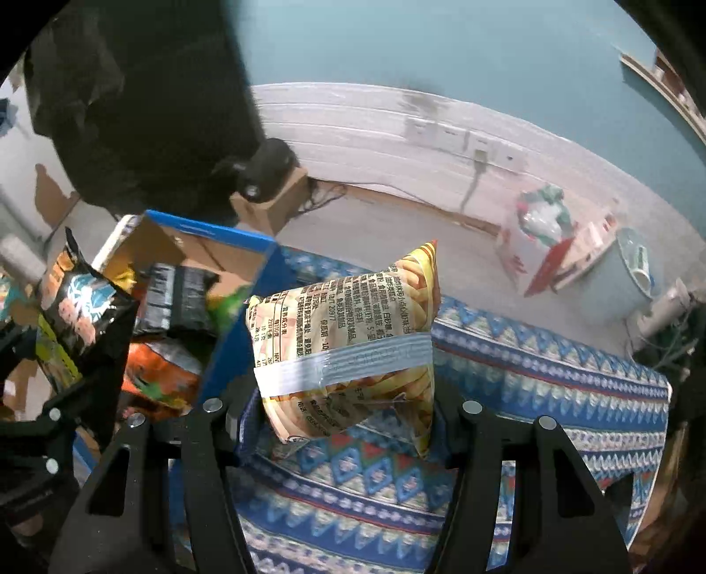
When you look at this picture and think about how far things are from the camera, which would you say is nearer, point 284,306 or the blue-edged brown box seen at 247,247?
[A] the blue-edged brown box seen at 247,247
[B] point 284,306
B
Quick one: point 244,511 or the blue zigzag-patterned cloth seen at 529,384, which is farther out from the camera?
[A] the blue zigzag-patterned cloth seen at 529,384
[B] point 244,511
A
What is the Euclidean distance between the blue-edged brown box seen at 247,247 and the blue zigzag-patterned cloth seen at 529,384?
[A] 35 cm
[B] 244 cm
[C] 67 cm
[D] 128 cm
A
Between point 413,234 and point 294,292, which is further from where the shot was taken?
[A] point 413,234
[B] point 294,292
A
Which one is closer to the lens, point 296,408 or point 441,201, in this image?
[A] point 441,201
[B] point 296,408
B
